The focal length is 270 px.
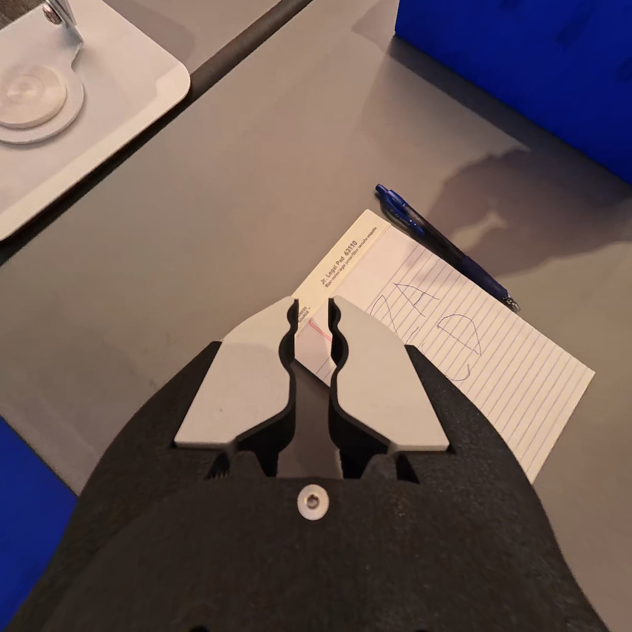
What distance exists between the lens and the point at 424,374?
0.273 feet

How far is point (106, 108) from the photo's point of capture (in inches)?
8.70

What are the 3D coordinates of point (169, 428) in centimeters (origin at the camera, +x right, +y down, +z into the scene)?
(-3.6, 2.8, 6.5)

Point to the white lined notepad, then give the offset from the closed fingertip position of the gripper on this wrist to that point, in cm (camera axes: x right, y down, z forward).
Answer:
(479, 369), offset (11.7, 4.6, 4.5)

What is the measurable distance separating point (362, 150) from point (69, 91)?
246 mm

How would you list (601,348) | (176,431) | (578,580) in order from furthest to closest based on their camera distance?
(601,348), (578,580), (176,431)

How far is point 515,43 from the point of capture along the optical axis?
202 mm

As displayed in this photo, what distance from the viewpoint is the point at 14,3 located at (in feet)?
0.816

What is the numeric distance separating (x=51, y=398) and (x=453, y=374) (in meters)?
0.275

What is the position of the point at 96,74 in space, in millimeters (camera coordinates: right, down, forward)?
(-188, -208, 228)

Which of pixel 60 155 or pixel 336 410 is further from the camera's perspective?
pixel 60 155

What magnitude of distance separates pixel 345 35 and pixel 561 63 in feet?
0.594

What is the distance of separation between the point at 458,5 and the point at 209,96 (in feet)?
0.693

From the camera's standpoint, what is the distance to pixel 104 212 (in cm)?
20.6

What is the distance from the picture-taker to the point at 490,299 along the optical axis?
7.84 inches

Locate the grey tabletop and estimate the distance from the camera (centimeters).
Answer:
[212, 212], 20.9 centimeters

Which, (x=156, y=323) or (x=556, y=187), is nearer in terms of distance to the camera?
(x=156, y=323)

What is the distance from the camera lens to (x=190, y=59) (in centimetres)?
24.0

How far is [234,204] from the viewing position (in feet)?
0.692
